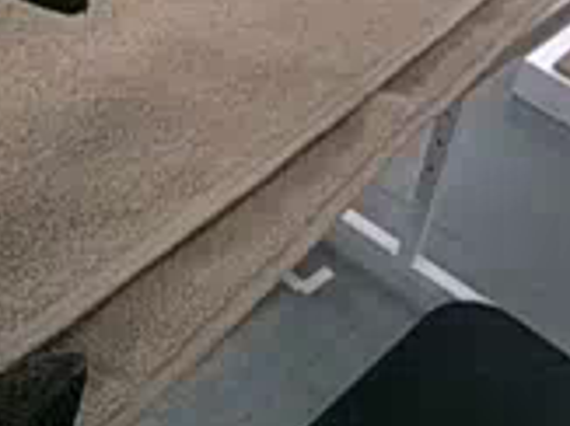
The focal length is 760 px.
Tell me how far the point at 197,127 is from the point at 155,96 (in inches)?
0.87

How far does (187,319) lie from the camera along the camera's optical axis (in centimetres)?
22.2

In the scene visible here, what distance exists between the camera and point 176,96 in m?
0.287

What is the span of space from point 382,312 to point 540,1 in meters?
0.910

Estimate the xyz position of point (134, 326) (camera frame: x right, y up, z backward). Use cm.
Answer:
(-4.1, -3.1, -21.8)

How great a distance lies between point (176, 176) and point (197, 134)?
0.023m

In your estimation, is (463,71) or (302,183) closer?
(302,183)

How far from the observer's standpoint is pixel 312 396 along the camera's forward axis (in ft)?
3.729

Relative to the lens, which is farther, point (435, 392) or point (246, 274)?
point (435, 392)

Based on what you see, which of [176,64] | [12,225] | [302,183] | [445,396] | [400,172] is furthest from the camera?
[400,172]

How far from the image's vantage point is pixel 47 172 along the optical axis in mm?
252

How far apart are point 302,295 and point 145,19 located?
979 millimetres

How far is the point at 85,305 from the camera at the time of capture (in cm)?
21.7

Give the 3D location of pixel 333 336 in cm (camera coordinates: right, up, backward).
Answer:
(8.1, -19.7, -121.5)

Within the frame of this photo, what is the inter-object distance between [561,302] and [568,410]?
2.046 feet

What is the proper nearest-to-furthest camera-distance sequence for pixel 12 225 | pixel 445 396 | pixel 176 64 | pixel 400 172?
pixel 12 225 < pixel 176 64 < pixel 445 396 < pixel 400 172

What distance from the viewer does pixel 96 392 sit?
8.08 inches

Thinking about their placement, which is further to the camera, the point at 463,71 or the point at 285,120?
the point at 463,71

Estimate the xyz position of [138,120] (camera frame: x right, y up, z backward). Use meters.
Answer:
(-0.051, 0.033, -0.275)

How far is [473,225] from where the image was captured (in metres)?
1.445

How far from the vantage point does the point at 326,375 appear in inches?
45.83

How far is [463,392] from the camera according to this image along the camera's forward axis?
748 millimetres

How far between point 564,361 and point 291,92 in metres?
0.605
